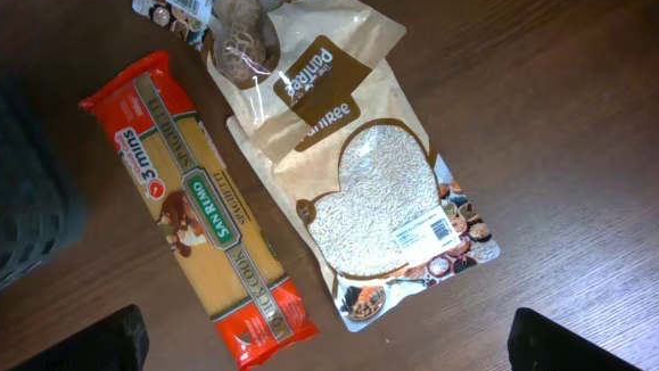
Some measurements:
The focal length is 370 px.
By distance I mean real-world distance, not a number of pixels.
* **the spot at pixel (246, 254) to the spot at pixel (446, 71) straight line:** 25.1 cm
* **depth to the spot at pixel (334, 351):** 36.0 cm
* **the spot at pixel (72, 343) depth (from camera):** 7.1 cm
